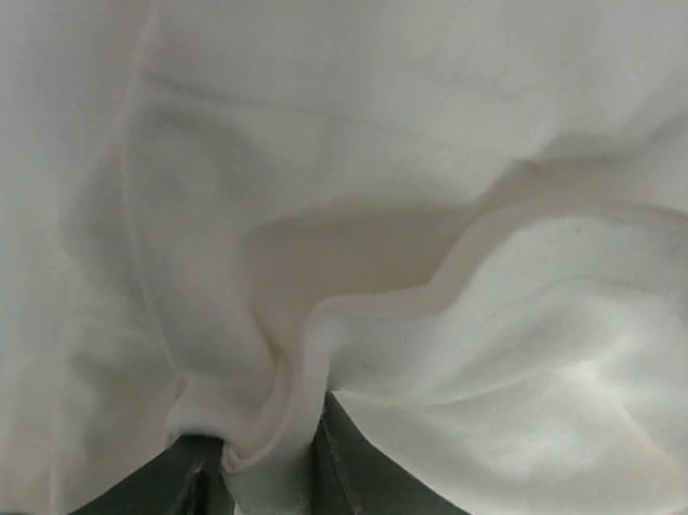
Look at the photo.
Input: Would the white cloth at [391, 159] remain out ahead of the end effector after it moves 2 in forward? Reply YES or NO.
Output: NO
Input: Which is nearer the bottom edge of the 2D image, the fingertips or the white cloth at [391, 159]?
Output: the fingertips
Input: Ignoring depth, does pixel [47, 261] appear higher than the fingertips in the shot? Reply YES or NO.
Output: YES
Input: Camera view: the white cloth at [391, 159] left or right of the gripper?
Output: right
